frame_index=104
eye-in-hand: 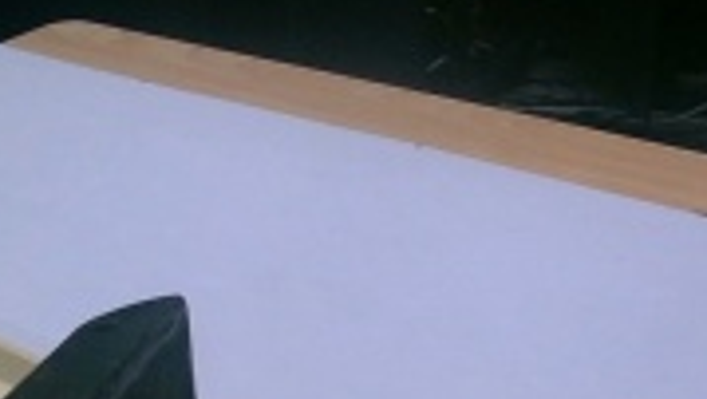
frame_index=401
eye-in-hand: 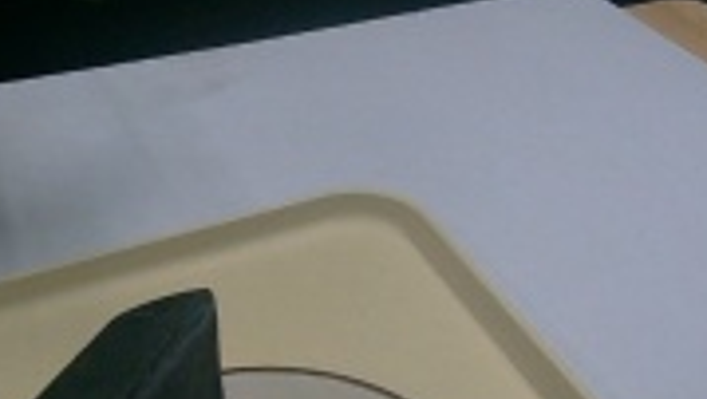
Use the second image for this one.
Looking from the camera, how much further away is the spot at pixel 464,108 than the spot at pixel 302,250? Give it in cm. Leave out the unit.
9.8
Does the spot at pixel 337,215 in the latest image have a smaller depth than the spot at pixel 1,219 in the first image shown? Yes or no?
Yes.
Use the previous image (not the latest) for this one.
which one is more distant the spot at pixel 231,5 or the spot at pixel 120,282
spot at pixel 231,5
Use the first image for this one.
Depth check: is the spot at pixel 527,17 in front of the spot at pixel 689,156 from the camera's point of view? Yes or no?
No.
